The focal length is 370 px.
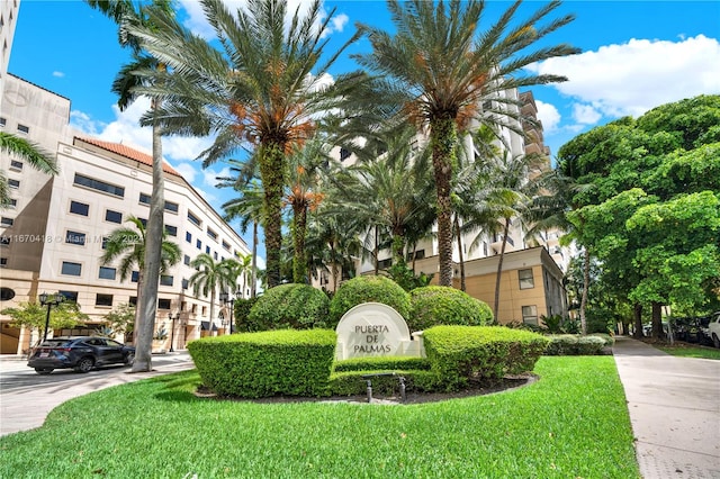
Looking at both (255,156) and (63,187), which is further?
(63,187)

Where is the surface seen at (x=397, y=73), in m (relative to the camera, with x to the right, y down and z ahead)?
(1.43, -6.28, 14.12)

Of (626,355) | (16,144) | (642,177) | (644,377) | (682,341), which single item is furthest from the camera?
(682,341)

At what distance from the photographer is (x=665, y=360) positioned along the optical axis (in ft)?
44.0

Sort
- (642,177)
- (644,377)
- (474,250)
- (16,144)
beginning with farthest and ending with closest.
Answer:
(474,250), (642,177), (16,144), (644,377)

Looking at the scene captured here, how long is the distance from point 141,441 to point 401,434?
329 cm

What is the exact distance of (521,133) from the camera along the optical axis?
16.3m

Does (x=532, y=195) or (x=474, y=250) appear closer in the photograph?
(x=532, y=195)

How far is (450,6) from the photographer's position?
43.2 ft

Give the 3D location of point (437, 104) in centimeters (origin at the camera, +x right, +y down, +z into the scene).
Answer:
(302, -531, 1461)

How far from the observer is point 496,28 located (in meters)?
13.0

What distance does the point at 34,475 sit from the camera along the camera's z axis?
3674mm

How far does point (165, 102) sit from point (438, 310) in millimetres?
12951

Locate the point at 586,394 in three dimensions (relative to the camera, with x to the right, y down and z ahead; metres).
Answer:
(4.14, 2.82, 6.81)

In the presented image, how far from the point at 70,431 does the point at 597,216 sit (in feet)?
72.8

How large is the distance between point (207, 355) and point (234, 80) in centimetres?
946

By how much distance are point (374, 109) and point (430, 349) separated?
10.7 metres

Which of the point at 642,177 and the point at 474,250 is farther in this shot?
the point at 474,250

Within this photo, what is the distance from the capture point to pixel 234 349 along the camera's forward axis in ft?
26.0

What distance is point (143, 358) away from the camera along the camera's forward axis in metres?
15.1

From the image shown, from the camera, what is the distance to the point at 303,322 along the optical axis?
37.3 ft

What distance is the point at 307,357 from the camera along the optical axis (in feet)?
26.0

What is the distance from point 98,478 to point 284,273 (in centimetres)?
1866
